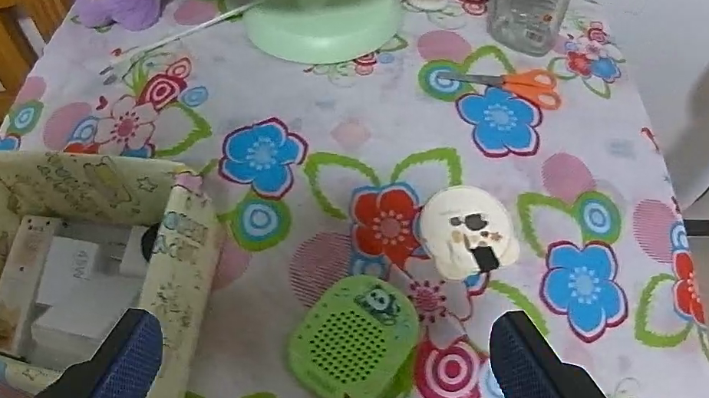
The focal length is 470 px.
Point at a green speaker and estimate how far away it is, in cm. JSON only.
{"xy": [355, 340], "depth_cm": 31.0}
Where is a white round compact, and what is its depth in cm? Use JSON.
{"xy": [471, 241], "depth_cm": 34.2}
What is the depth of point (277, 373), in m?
0.304
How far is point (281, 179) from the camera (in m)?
0.389
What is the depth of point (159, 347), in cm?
11.2
